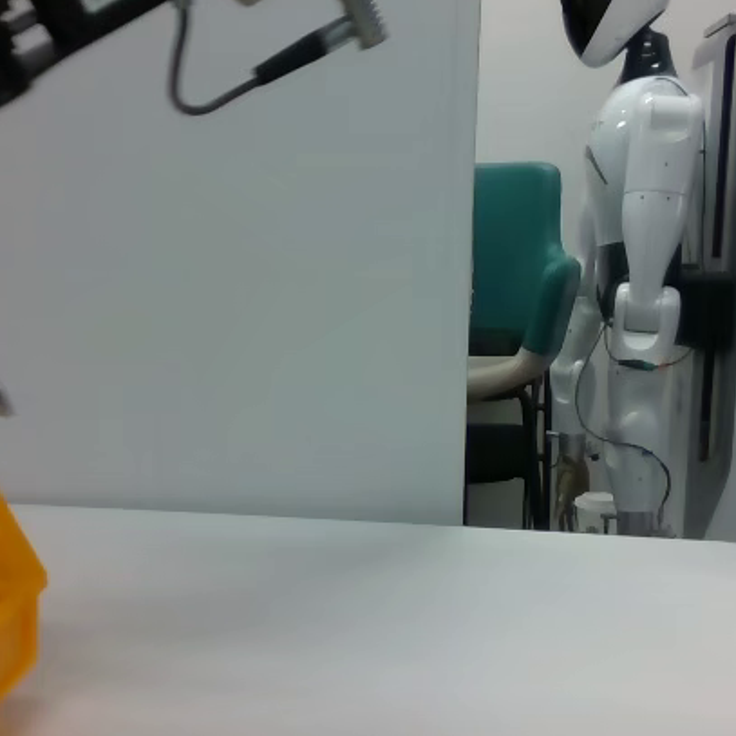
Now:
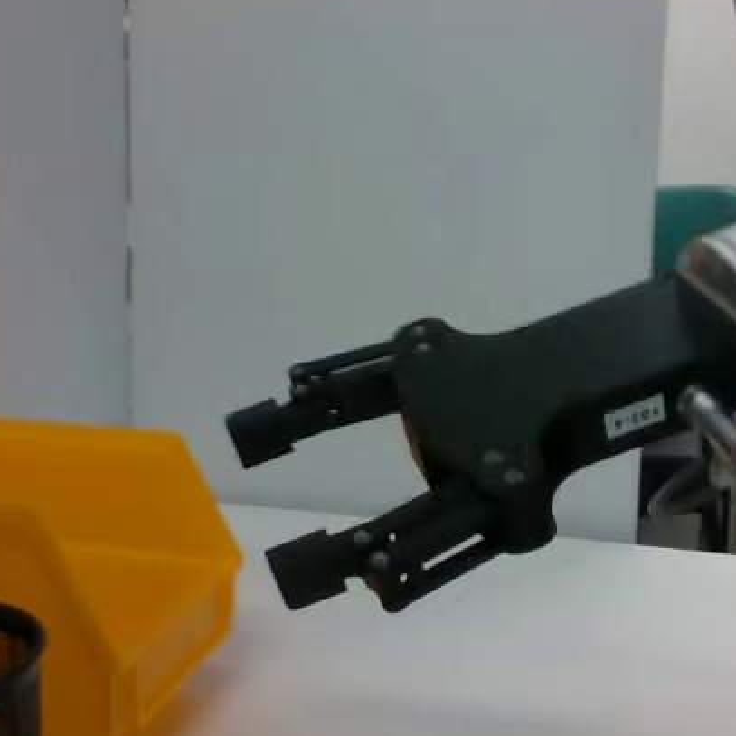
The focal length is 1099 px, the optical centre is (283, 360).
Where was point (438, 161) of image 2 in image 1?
[256, 139]
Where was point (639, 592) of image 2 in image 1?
[467, 578]
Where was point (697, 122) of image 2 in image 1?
[513, 99]
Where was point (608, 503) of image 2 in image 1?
[436, 486]
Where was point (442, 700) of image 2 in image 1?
[268, 715]
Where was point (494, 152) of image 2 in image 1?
[313, 129]
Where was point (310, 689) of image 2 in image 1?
[126, 715]
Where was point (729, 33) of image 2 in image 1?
[541, 12]
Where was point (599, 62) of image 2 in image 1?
[415, 36]
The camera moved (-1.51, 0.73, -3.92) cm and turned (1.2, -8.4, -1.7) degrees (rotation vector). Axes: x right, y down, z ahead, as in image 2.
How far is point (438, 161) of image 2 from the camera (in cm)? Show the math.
Same point in image 1: (256, 139)
Lens distortion: small
With the camera's turn undone = (256, 139) rotated by (-1.2, 8.4, 1.7) degrees = (424, 163)
Disparity in x = 424 - 438 = -14 px
Pixels from centre = 424 - 283 = 141 px
Depth = (focal length × move right - pixels from centre × move ahead) / disparity = (1099 × (-1.51) - 141 × (-3.92)) / (-14) = (-1659.49 - (-552.72)) / (-14) = -1106.77 / (-14) = 79.1 cm
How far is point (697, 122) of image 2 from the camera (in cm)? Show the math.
Same point in image 1: (513, 99)
Lens distortion: small
With the camera's turn undone = (513, 99) rotated by (-1.2, 8.4, 1.7) degrees = (694, 122)
Disparity in x = 694 - 697 = -3 px, too small to triangulate
Depth by eye ≈ 242.8 cm
